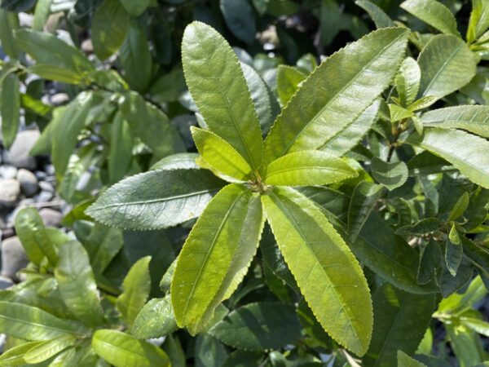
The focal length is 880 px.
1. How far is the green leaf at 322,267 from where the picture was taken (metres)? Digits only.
0.427
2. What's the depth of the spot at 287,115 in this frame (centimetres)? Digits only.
46.7
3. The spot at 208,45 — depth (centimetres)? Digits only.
47.2
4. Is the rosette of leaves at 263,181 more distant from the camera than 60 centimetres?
No.
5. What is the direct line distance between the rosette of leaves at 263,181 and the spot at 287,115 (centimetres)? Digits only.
3.8
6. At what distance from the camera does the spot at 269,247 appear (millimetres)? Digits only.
525
